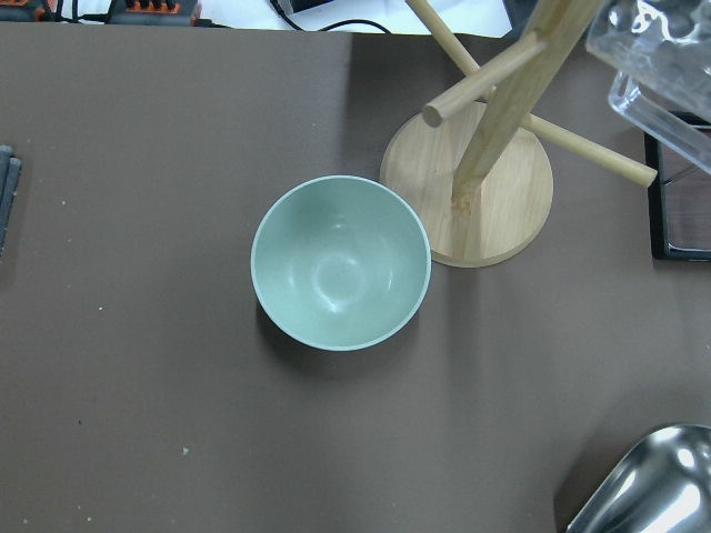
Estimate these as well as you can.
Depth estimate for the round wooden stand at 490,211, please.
17.4 inches.
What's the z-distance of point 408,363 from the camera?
16.8 inches.
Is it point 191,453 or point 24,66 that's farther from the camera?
Point 24,66.
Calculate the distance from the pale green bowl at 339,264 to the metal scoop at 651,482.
11.6 inches.
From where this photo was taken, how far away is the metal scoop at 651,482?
15.3 inches.
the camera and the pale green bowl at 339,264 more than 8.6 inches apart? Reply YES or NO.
YES.
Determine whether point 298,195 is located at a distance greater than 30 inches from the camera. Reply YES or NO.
NO.
